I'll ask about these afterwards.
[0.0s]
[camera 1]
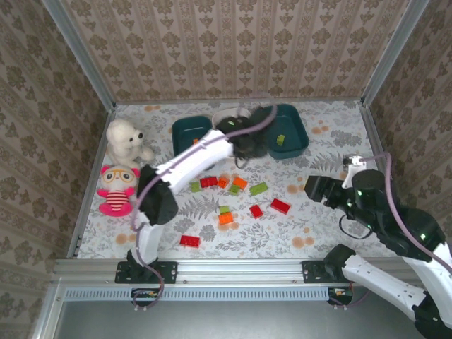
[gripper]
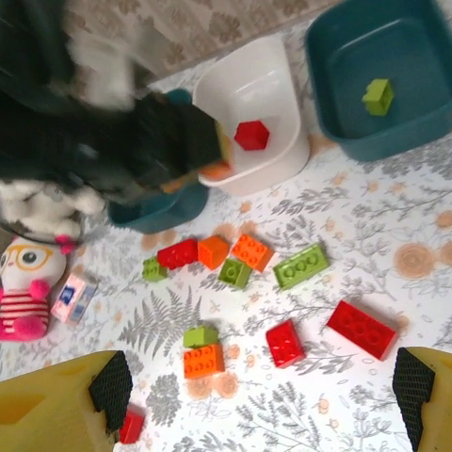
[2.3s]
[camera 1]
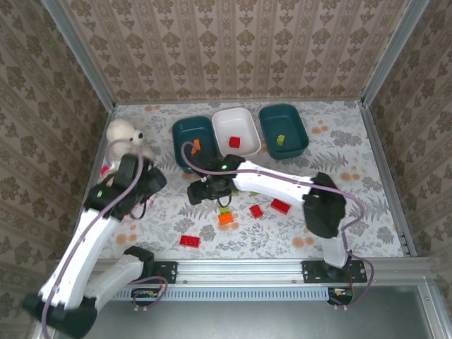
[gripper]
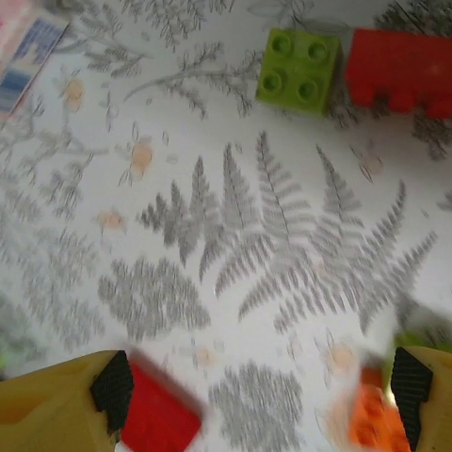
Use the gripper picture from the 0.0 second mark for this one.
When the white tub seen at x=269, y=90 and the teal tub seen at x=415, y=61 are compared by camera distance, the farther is the white tub.
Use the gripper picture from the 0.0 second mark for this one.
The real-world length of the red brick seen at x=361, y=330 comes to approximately 64 millimeters.
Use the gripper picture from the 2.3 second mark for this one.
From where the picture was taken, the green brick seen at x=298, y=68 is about 158 millimeters away.
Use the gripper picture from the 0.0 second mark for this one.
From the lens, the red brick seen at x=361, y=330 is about 366 millimeters away.
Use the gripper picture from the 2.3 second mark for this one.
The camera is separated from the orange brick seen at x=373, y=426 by 172 millimeters.
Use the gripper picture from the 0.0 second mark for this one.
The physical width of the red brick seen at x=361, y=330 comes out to 32 millimeters.
